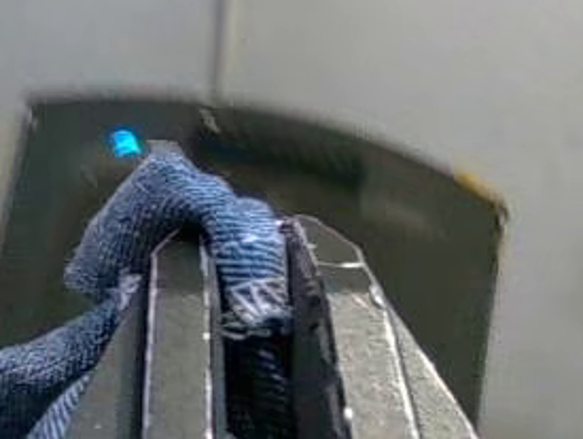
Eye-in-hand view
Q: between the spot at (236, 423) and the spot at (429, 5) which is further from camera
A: the spot at (429, 5)
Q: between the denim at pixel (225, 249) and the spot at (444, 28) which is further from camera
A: the spot at (444, 28)
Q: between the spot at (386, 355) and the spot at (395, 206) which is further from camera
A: the spot at (395, 206)
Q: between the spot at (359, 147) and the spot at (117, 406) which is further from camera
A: the spot at (359, 147)
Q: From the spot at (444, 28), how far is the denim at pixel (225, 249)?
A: 0.887 meters
